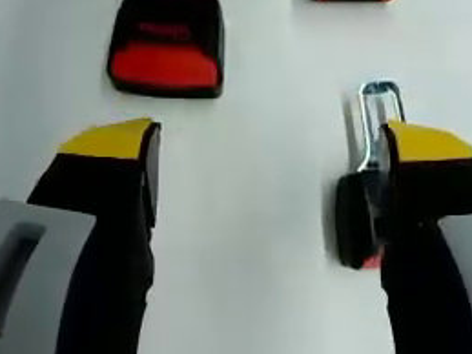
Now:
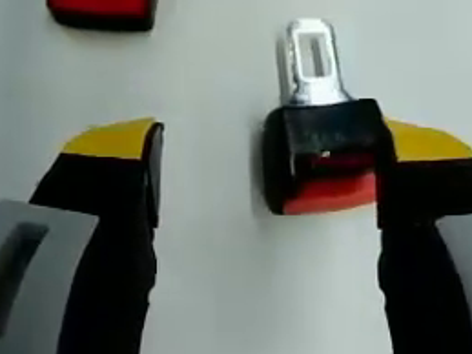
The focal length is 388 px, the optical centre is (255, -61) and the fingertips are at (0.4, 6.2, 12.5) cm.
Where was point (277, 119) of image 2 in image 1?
[354, 183]
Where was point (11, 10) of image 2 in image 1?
[59, 66]
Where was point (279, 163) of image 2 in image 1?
[357, 224]
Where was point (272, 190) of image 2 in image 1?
[345, 248]
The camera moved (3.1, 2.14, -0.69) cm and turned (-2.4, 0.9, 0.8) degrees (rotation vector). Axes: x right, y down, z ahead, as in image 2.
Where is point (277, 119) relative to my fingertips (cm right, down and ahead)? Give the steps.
In image 1: (354, 183)
Lens distortion: too large to triangulate
Estimated depth ≈ 14.4 cm
Right of the camera ≈ 0.9 cm
Down from the camera ≈ 7.2 cm
From the fingertips = (right, down, depth) − fingertips = (0.9, 7.2, 14.4) − (0.4, 6.2, 12.5) = (0.5, 1.0, 1.9) cm
Would closing now pinch that exact spot? no
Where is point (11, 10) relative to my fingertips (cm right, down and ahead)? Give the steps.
In image 1: (59, 66)
Lens distortion: too large to triangulate
Estimated depth ≈ 17.3 cm
Right of the camera ≈ -12.8 cm
Down from the camera ≈ 3.7 cm
From the fingertips = (right, down, depth) − fingertips = (-12.8, 3.7, 17.3) − (0.4, 6.2, 12.5) = (-13.2, -2.5, 4.8) cm
Would closing now pinch that exact spot? no
